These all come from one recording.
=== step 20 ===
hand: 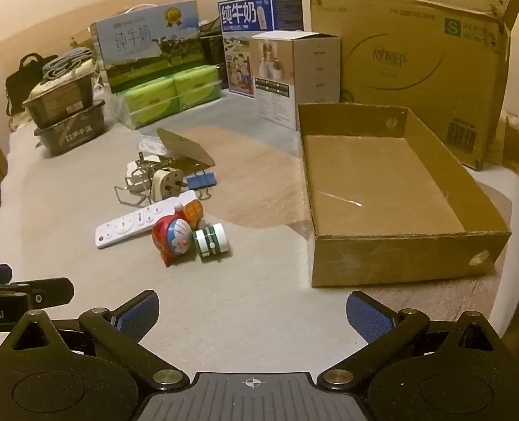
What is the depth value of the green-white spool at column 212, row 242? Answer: 29.5 centimetres
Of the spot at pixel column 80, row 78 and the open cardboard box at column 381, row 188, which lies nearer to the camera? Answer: The open cardboard box at column 381, row 188
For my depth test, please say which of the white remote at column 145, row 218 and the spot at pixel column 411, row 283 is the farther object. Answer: The white remote at column 145, row 218
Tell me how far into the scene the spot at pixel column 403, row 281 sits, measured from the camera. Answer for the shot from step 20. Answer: 25.6 centimetres
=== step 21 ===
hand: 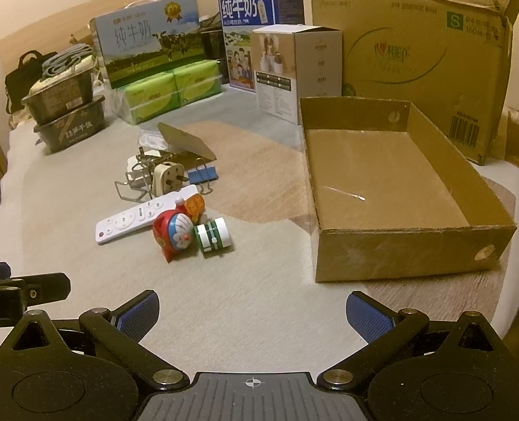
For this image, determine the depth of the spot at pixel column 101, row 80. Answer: 64.6 centimetres
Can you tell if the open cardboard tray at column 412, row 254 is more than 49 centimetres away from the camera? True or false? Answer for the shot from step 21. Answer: False
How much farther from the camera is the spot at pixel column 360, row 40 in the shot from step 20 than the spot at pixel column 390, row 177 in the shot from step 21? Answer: 8.1 centimetres
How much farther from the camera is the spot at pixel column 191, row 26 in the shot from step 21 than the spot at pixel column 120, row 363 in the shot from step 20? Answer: 58.5 centimetres
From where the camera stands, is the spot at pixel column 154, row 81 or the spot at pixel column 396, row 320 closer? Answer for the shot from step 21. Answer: The spot at pixel column 396, row 320
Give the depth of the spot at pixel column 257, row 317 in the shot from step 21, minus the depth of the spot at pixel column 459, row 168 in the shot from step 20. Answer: -6.8 centimetres
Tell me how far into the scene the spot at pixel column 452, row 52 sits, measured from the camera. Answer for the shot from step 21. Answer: 34.0 centimetres
